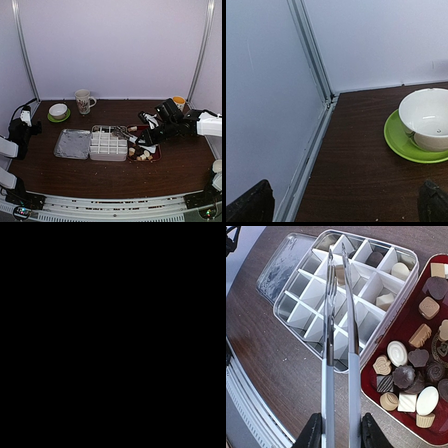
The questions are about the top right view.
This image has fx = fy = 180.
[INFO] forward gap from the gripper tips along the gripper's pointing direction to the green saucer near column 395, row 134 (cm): 18.3
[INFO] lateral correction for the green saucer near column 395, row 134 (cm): 8.7 right
